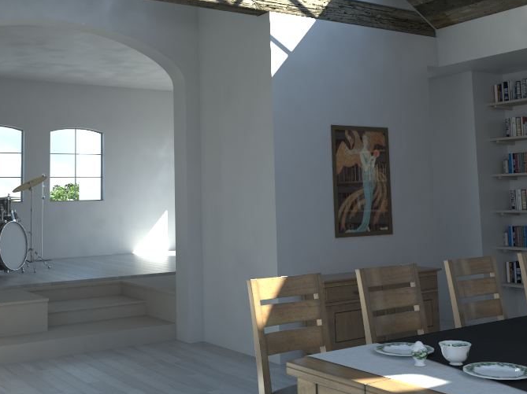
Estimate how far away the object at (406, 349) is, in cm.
299.1
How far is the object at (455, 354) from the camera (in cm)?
276.8
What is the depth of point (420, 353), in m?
2.737
